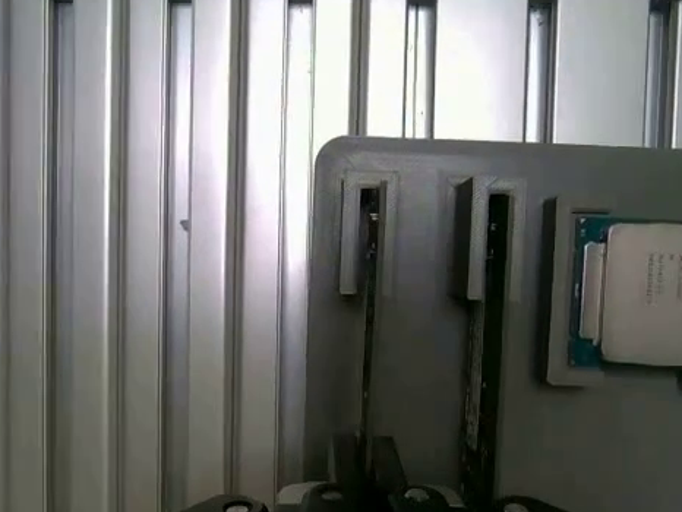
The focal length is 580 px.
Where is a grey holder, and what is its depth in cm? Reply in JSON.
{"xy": [419, 373], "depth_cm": 18.5}
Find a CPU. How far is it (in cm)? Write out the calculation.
Pixel: (660, 293)
Edges: (657, 366), (664, 222)
Apparent size = sqrt((664 - 657)**2 + (366 - 222)**2) = 144 px
Real size ~ 4.3 cm
Distance = focal length * real size / apparent size = 580 * 4.3 / 144 = 17.3 cm
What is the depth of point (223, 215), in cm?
19.5
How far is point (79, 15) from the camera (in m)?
0.193
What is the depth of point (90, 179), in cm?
19.5
